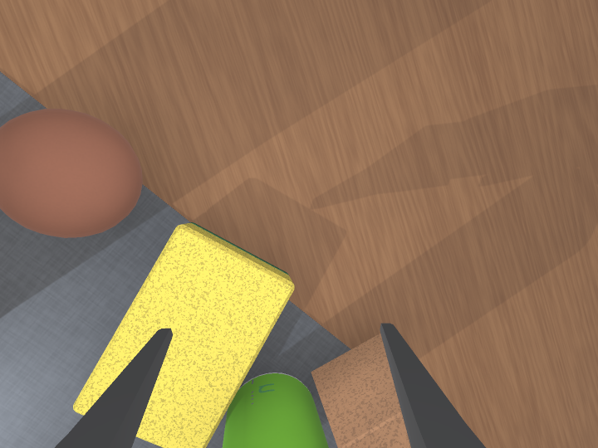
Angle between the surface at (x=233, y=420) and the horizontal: 90°
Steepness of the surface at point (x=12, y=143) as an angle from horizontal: 23°
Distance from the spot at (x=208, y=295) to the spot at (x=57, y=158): 8.3 centimeters
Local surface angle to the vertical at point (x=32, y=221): 40°
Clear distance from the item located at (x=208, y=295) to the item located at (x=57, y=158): 2.2 centimeters
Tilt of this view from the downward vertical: 9°
